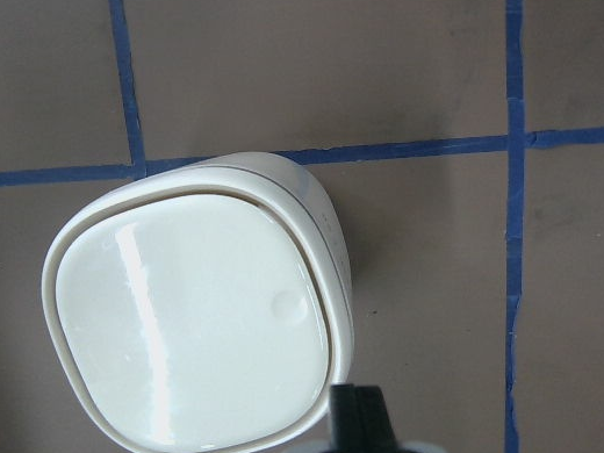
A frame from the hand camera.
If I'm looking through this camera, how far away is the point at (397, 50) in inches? 12.8
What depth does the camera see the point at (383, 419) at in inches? 5.4
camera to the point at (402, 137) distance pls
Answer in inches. 13.3
